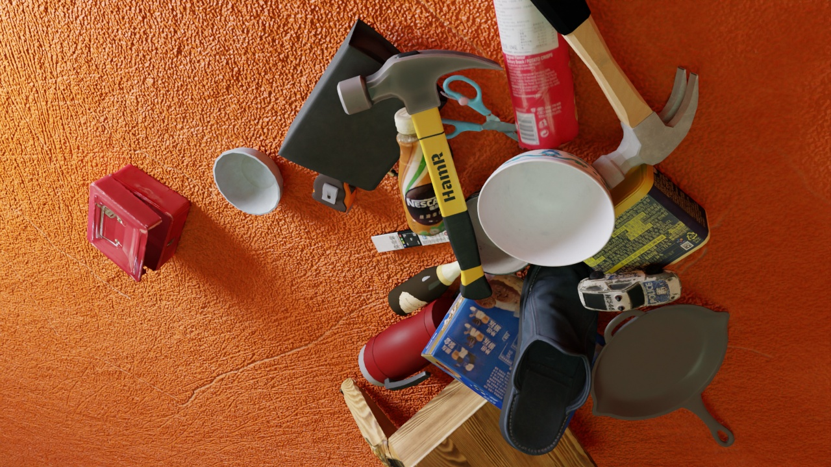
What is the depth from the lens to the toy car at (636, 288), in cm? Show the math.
Edges: (578, 295), (681, 287)
Real size across the view ~ 11.9 cm
Size in pixels = sqrt((681 - 578)**2 + (295 - 287)**2) = 103 px
Focal length ~ 600 px
Distance = focal length * real size / size in pixels = 600 * 11.9 / 103 = 69.3 cm
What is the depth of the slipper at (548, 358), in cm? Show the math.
Edges: (569, 265), (535, 455)
Real size across the view ~ 23.9 cm
Size in pixels = sqrt((569 - 535)**2 + (455 - 265)**2) = 193 px
Distance = focal length * real size / size in pixels = 600 * 23.9 / 193 = 74.3 cm
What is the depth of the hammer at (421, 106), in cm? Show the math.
Edges: (476, 55), (464, 296)
Real size across the view ~ 27.9 cm
Size in pixels = sqrt((476 - 464)**2 + (296 - 55)**2) = 241 px
Distance = focal length * real size / size in pixels = 600 * 27.9 / 241 = 69.5 cm
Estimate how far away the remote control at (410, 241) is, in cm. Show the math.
Edges: (374, 244), (446, 233)
Real size across the view ~ 10.5 cm
Size in pixels = sqrt((446 - 374)**2 + (244 - 233)**2) = 73 px
Distance = focal length * real size / size in pixels = 600 * 10.5 / 73 = 86.3 cm
